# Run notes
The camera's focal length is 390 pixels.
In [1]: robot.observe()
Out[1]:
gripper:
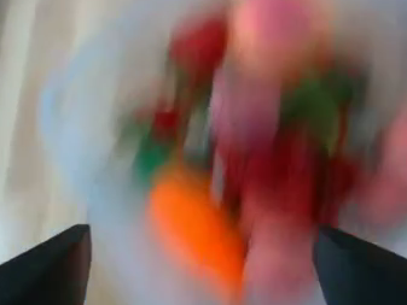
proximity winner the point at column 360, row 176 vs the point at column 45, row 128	point at column 360, row 176
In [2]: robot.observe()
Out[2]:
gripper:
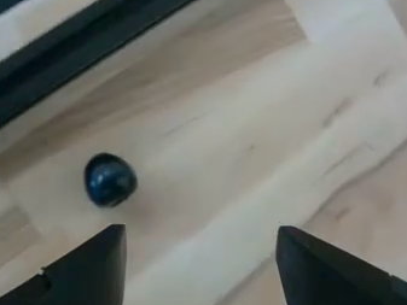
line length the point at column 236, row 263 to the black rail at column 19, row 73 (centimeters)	15.0
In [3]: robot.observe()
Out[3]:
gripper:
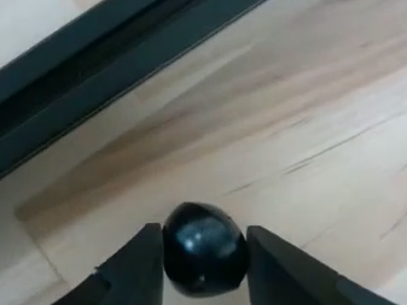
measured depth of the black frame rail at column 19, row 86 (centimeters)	10.6
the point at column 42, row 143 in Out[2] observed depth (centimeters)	19.2
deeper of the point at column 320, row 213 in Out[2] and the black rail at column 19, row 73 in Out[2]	point at column 320, row 213 in Out[2]
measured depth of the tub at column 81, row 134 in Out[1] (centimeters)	28.7
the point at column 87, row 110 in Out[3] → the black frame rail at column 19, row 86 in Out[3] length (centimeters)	2.0
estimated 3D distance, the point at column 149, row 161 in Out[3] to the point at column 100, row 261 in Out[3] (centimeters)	3.4
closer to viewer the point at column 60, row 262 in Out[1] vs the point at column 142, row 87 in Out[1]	point at column 60, row 262 in Out[1]
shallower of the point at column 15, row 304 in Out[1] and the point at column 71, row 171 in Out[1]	point at column 15, row 304 in Out[1]
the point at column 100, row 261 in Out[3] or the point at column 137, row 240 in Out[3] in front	point at column 137, row 240 in Out[3]
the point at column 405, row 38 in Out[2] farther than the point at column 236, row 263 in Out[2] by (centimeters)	3.5
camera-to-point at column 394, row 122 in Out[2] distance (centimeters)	24.2
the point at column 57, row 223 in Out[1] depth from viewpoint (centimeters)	26.7
